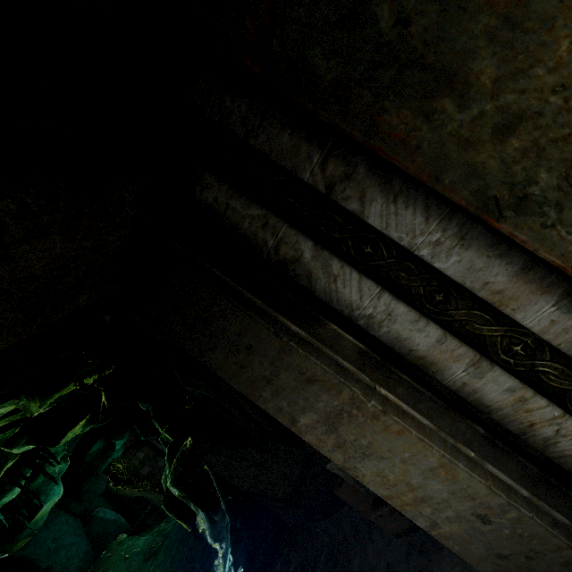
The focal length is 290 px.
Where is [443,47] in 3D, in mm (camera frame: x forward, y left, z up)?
(657, -363, 547)

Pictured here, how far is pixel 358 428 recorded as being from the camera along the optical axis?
52.4 inches

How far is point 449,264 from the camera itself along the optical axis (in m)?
1.04

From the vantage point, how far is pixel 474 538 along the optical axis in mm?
1342

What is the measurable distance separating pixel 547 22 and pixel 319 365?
1.20 metres

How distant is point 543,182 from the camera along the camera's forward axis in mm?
686

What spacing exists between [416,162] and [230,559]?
10790mm

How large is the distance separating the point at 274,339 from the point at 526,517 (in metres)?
1.28

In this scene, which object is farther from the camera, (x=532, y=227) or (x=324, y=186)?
(x=324, y=186)

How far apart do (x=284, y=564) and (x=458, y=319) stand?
20.1 ft

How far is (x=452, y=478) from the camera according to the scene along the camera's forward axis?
125 centimetres

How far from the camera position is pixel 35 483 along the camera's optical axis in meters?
14.6

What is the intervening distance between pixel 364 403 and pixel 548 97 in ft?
3.78

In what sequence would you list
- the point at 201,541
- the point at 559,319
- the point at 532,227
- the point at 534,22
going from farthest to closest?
1. the point at 201,541
2. the point at 559,319
3. the point at 532,227
4. the point at 534,22

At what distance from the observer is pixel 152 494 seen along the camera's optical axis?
88.3 ft

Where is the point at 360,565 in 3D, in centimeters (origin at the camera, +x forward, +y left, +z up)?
(355, -93, -346)

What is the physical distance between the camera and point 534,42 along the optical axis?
0.60m

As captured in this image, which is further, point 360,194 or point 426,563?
point 426,563

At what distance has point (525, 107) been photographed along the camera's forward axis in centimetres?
65

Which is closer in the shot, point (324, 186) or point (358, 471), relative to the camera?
point (324, 186)

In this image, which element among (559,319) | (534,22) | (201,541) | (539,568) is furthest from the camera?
(201,541)

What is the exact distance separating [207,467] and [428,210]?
1118cm

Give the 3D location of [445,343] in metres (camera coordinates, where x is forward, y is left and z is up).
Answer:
(1.16, -0.65, -0.23)
